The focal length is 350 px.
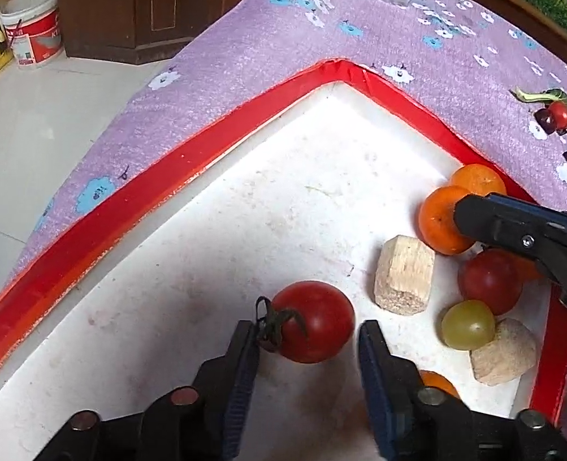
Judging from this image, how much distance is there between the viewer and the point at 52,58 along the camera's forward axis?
125.3 cm

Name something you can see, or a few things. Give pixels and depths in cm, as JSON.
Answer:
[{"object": "green grape", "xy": [466, 325], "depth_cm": 13.1}]

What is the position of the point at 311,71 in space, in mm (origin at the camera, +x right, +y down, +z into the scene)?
(15, -90, 182)

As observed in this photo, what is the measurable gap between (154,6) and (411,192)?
1.396m

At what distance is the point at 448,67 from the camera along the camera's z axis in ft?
0.958

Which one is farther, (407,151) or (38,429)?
(407,151)

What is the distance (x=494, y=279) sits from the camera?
139mm

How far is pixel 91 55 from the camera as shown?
1.264m

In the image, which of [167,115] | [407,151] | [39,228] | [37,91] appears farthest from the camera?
[37,91]

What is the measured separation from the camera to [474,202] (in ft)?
0.424

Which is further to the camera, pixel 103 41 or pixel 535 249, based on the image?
pixel 103 41

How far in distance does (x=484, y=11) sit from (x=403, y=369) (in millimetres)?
661

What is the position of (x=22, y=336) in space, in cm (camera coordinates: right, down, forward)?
(-9.6, 3.7, 9.6)

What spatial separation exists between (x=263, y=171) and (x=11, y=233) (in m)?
1.093

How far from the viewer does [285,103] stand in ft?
0.580

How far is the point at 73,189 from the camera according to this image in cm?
15.4

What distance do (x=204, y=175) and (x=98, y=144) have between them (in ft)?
0.253

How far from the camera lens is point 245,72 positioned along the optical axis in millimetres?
209
